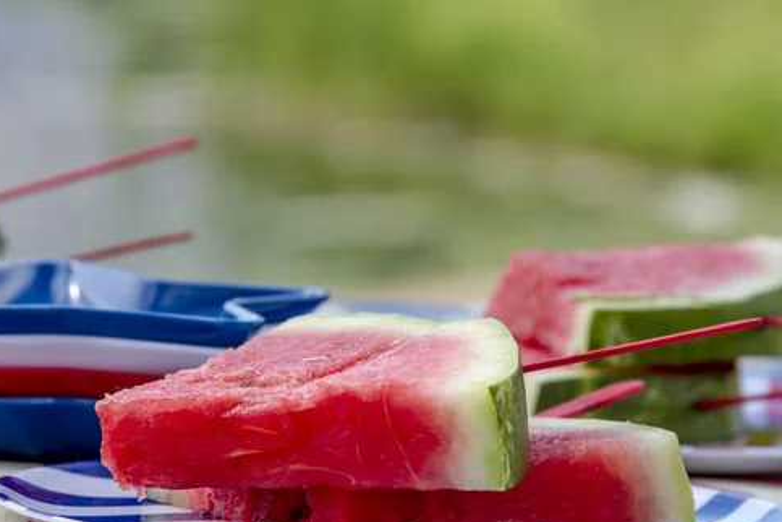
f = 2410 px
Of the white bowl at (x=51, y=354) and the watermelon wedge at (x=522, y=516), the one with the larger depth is the white bowl.
